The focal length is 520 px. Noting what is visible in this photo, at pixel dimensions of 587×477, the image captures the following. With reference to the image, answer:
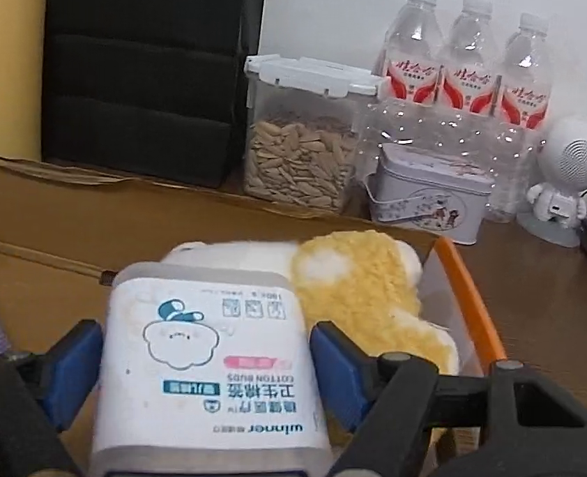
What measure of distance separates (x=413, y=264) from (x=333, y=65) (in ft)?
1.118

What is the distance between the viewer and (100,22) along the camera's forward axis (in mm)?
434

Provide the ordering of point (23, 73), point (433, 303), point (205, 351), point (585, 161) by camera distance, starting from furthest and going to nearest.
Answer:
point (585, 161) → point (23, 73) → point (433, 303) → point (205, 351)

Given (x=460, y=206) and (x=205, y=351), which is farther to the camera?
(x=460, y=206)

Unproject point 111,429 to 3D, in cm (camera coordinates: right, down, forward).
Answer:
(-3.5, 3.9, 9.6)

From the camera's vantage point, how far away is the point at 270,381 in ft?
0.369

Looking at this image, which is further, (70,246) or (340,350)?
(70,246)

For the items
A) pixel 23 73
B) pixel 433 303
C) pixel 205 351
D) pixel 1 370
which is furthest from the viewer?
pixel 23 73

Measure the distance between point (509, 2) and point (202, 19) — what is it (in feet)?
1.084

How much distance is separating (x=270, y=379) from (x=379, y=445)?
47mm

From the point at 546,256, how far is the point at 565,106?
7.18 inches

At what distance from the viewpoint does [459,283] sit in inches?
9.15

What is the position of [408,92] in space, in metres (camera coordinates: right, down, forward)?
(0.117, -0.141, 0.490)

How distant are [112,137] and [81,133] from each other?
0.035 metres

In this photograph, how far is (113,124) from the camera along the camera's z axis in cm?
46.6

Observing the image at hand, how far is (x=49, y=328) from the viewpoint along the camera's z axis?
0.819 ft

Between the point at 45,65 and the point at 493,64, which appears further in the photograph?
the point at 493,64

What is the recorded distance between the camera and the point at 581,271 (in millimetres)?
462

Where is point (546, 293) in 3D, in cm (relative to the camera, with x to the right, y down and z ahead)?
(21.8, 4.9, 40.4)

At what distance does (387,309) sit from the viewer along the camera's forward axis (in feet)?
0.585

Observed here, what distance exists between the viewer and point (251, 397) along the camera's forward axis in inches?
4.24

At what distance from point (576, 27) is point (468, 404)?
0.556 meters

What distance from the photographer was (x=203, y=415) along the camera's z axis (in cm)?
10.1
